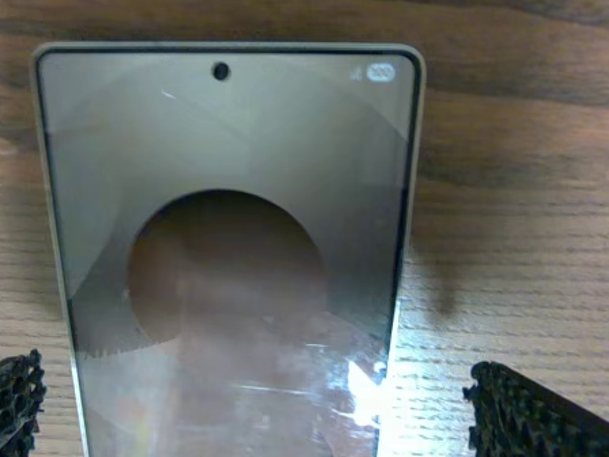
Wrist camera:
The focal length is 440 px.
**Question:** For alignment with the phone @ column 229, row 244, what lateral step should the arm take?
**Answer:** 0.3in left

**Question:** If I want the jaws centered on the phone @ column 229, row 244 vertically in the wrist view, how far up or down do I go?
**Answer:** 1.1in up

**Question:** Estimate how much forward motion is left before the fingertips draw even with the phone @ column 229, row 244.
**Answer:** approx. 0.6in

